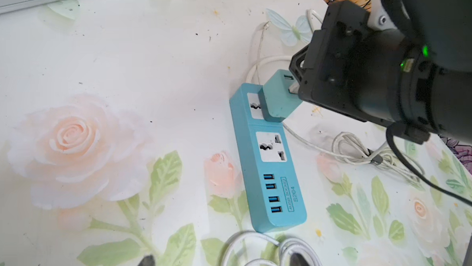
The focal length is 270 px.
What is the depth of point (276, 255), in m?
0.279
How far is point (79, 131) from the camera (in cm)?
25.7
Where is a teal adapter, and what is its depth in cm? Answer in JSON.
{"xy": [277, 93], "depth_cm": 29.7}
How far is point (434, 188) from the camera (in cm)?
44.0
